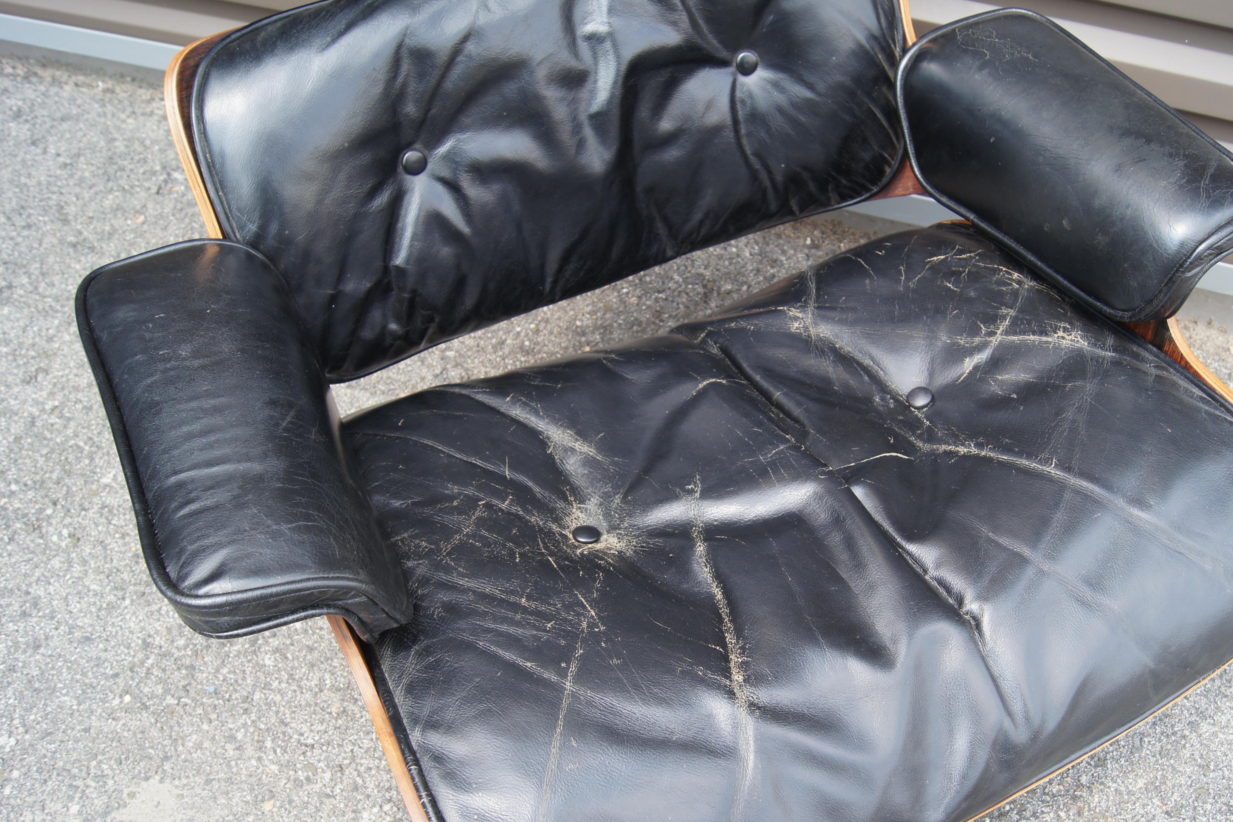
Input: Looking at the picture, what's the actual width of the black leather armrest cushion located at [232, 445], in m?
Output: It's about 0.147 m across.
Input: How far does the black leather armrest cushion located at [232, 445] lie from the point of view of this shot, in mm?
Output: It's roughly 765 mm from the lens.
